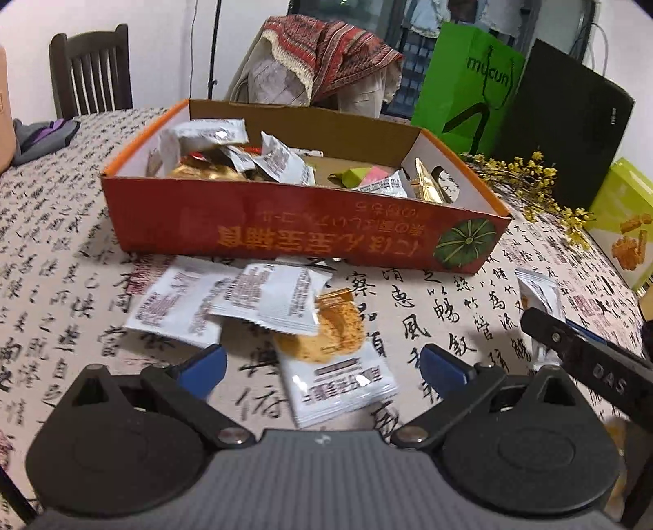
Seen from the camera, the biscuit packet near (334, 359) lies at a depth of 6.7in.
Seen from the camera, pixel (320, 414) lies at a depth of 6.1in.
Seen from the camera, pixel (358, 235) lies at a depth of 8.8in.
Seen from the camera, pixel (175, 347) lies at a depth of 6.6in.
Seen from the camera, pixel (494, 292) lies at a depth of 10.3in.
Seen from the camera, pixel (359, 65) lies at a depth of 35.2in.
